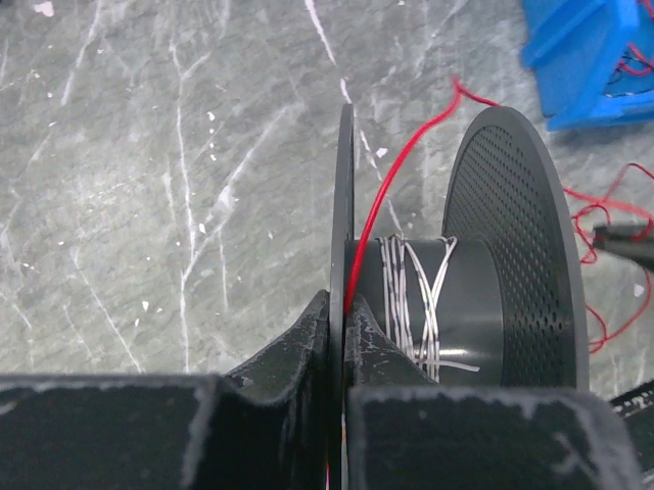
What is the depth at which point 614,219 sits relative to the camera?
1.143 ft

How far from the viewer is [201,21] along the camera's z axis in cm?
33.4

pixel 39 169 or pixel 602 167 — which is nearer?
pixel 39 169

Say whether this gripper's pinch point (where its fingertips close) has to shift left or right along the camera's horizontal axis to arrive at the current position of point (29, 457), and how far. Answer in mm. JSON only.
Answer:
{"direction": "left", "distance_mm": 27}

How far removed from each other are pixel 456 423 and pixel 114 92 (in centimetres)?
35.9

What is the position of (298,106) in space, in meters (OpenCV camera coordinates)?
(-0.020, -0.104, 0.336)

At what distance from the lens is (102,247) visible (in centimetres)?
32.3

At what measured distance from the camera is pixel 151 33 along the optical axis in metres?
0.331

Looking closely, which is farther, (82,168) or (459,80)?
(459,80)

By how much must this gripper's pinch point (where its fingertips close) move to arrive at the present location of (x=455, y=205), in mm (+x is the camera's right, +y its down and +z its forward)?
(59, -38, 69)

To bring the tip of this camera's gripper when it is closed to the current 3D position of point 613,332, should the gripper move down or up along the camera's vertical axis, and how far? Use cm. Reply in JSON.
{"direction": "down", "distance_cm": 5.4}

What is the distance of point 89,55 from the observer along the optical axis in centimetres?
32.8

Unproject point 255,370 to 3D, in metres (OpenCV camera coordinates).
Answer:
(-0.013, 0.023, 0.083)

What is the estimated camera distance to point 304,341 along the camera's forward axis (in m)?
0.099

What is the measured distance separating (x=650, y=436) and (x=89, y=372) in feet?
1.441

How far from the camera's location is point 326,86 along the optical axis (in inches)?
13.31

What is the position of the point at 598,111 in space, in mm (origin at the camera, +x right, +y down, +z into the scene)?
(189, -93, 292)

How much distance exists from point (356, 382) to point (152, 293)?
0.913ft

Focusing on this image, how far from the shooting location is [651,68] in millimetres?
351

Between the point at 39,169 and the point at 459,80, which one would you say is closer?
the point at 39,169

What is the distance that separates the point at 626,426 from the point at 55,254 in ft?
1.506

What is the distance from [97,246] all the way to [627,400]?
1.413ft

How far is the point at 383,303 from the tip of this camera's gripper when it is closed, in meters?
0.020

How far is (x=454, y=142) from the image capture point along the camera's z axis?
343 mm
